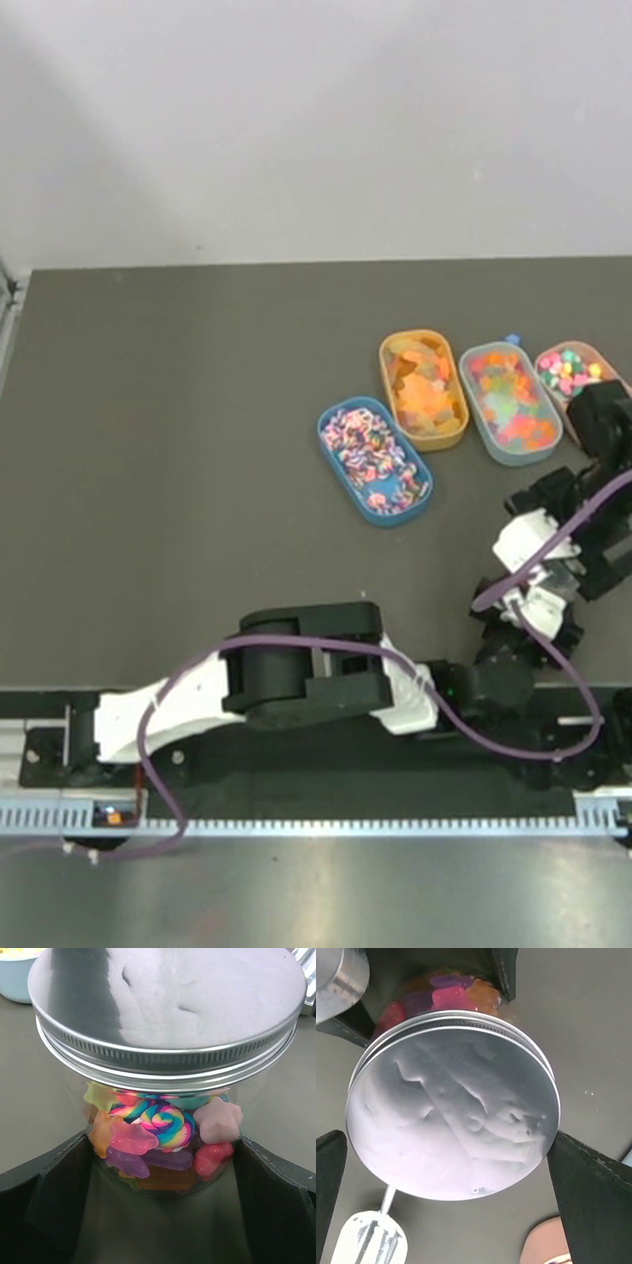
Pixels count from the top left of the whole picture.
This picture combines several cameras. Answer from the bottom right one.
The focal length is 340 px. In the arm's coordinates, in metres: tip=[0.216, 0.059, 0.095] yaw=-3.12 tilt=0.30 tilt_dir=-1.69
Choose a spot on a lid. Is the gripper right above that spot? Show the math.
Lid: pixel (453, 1114)
Where the gripper would land: (444, 1139)
Error right in the picture ≈ 0.003 m
Error up in the picture ≈ 0.026 m
Picture right, in the arm's axes = (cos(yaw), sin(yaw)) = (cos(-3.12), sin(-3.12)) = (-1.000, -0.022)
Picture up, in the arm's axes = (-sin(yaw), cos(yaw)) = (0.022, -1.000)
Move = error right × picture right + error up × picture up = 0.003 × (-1.000, -0.022) + 0.026 × (0.022, -1.000) = (-0.002, -0.026) m
Goal = tip + move = (0.216, 0.059) + (-0.002, -0.026) = (0.214, 0.033) m
Distance to move = √((-0.002)² + (-0.026)²) = 0.026 m
Lined up (within 0.02 m)? 0.026 ≥ 0.02, so no
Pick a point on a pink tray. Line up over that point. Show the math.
Pink tray: pixel (547, 1260)
Where the gripper would land: (444, 1139)
Error right in the picture ≈ 0.088 m
Error up in the picture ≈ -0.172 m
Picture right, in the arm's axes = (cos(yaw), sin(yaw)) = (cos(-3.12), sin(-3.12)) = (-1.000, -0.022)
Picture up, in the arm's axes = (-sin(yaw), cos(yaw)) = (0.022, -1.000)
Move = error right × picture right + error up × picture up = 0.088 × (-1.000, -0.022) + (-0.172) × (0.022, -1.000) = (-0.092, 0.170) m
Goal = tip + move = (0.216, 0.059) + (-0.092, 0.170) = (0.124, 0.229) m
Distance to move = √((-0.092)² + 0.170²) = 0.193 m
Lined up already (within 0.02 m)? 0.193 ≥ 0.02, so no
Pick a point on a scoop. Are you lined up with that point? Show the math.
Scoop: pixel (364, 1258)
Where the gripper would land: (444, 1139)
Error right in the picture ≈ -0.068 m
Error up in the picture ≈ -0.177 m
Picture right, in the arm's axes = (cos(yaw), sin(yaw)) = (cos(-3.12), sin(-3.12)) = (-1.000, -0.022)
Picture up, in the arm's axes = (-sin(yaw), cos(yaw)) = (0.022, -1.000)
Move = error right × picture right + error up × picture up = -0.068 × (-1.000, -0.022) + (-0.177) × (0.022, -1.000) = (0.064, 0.178) m
Goal = tip + move = (0.216, 0.059) + (0.064, 0.178) = (0.280, 0.237) m
Distance to move = √(0.064² + 0.178²) = 0.189 m
Lined up (within 0.02 m)? 0.189 ≥ 0.02, so no
